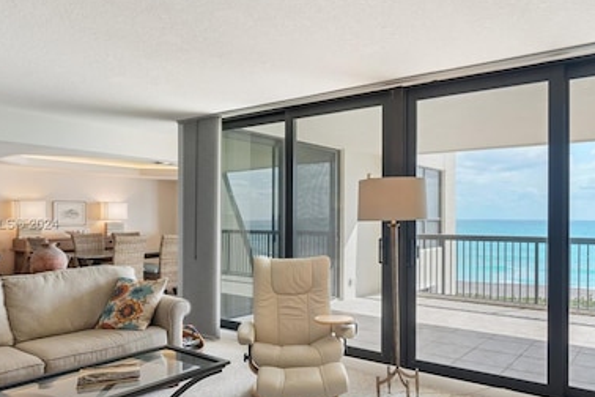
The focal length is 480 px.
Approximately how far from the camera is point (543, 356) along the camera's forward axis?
12.3ft

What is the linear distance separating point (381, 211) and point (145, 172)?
317 inches

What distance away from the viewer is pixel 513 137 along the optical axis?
4191mm

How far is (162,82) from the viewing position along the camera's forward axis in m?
4.11

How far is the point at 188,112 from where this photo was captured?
17.2ft

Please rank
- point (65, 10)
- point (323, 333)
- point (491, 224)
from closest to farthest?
point (65, 10), point (323, 333), point (491, 224)

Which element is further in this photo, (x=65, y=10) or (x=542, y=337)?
(x=542, y=337)

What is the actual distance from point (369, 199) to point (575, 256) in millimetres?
1676

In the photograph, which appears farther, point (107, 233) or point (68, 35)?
point (107, 233)

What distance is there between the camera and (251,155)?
17.5 feet

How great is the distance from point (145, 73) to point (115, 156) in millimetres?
2797

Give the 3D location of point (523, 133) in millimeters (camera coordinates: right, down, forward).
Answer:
(1998, -573, 3996)

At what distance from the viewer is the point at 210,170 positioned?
5368mm

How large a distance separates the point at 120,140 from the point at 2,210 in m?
4.13

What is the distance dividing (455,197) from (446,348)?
5.68 ft

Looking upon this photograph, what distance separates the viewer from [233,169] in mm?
5415

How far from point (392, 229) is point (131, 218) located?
8.23 meters

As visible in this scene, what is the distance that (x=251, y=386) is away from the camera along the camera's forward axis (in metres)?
3.63

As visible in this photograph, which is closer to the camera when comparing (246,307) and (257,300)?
(257,300)

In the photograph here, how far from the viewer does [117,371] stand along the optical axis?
8.91 feet

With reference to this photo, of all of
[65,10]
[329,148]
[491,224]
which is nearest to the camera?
[65,10]

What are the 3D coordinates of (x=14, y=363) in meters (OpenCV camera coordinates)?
(-1.62, 0.97, 2.97)

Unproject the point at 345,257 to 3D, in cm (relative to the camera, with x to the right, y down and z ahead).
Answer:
(58, 69, 541)
